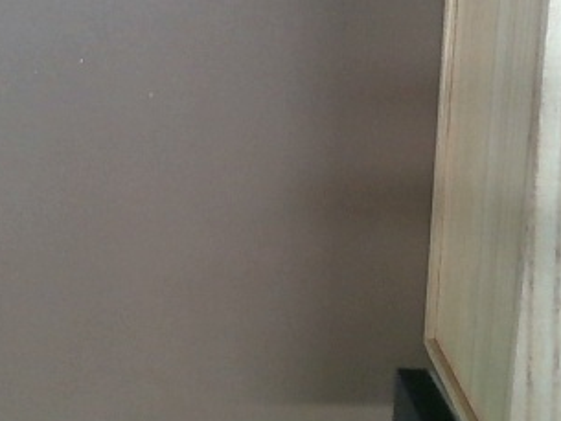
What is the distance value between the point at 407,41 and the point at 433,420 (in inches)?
19.97

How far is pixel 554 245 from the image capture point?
43.4 centimetres

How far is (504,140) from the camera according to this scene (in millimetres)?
468

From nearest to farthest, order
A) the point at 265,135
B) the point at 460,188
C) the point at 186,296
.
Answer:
1. the point at 460,188
2. the point at 265,135
3. the point at 186,296

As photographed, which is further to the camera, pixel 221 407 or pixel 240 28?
pixel 221 407

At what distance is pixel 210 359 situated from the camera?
0.68 m

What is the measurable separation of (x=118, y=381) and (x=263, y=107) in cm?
29.6

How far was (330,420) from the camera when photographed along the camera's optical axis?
27.81 inches

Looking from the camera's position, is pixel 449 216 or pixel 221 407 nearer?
pixel 449 216

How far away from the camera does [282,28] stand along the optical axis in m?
0.59

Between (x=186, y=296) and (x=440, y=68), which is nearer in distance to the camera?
(x=440, y=68)

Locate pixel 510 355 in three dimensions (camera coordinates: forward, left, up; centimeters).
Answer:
(46.4, -14.2, -8.9)

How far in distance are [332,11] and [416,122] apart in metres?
0.12

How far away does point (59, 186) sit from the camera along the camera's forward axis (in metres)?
0.62

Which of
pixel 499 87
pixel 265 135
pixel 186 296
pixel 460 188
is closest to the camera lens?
pixel 499 87

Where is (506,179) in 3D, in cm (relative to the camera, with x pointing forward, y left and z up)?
(46.5, -14.3, 2.1)

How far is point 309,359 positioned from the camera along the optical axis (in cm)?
68.6

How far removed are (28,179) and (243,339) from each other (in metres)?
0.25

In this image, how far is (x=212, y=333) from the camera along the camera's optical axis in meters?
0.67

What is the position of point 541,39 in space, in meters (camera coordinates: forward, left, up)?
(0.400, -0.145, 0.096)

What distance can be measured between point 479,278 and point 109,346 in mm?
344

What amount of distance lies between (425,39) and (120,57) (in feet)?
0.85

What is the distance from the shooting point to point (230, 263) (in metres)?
0.65
